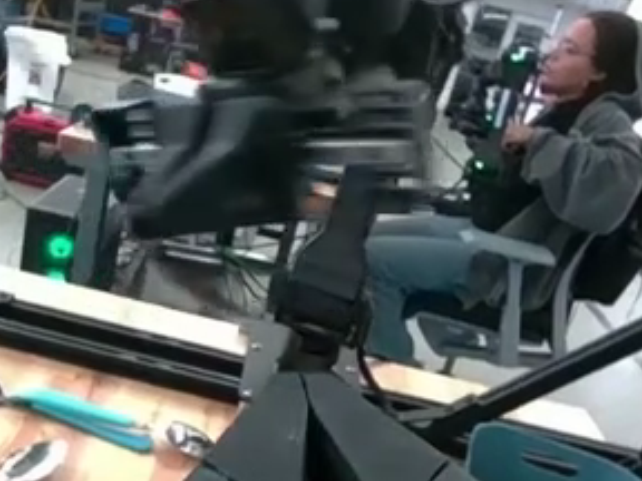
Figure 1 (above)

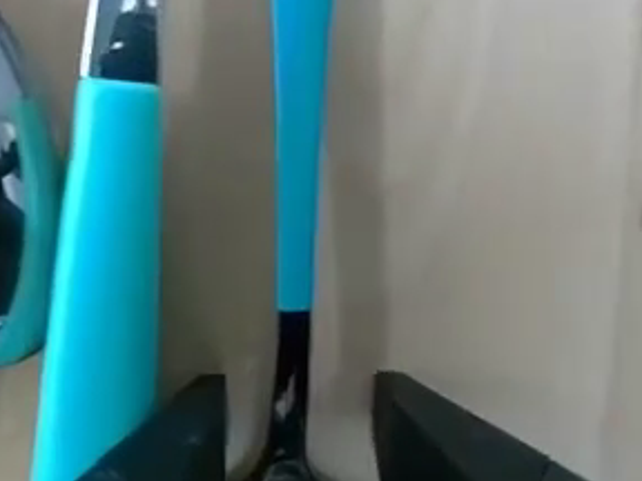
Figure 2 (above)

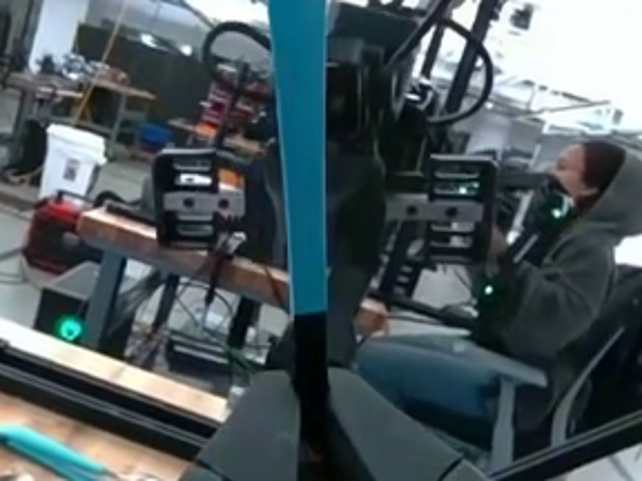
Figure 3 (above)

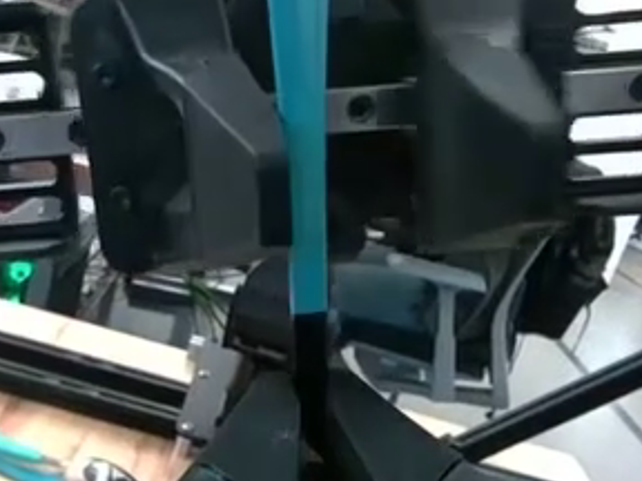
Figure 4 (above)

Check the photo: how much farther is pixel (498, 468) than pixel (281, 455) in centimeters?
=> 59.4
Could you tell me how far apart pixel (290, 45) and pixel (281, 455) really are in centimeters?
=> 4.8
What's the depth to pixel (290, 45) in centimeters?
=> 8.9
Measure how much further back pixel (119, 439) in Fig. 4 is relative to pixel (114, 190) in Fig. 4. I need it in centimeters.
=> 42.7
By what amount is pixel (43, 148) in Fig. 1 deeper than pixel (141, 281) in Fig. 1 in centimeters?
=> 98.3
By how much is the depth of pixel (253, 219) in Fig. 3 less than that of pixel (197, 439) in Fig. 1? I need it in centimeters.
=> 24.4
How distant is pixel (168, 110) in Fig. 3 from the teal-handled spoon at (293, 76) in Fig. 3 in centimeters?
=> 528.3
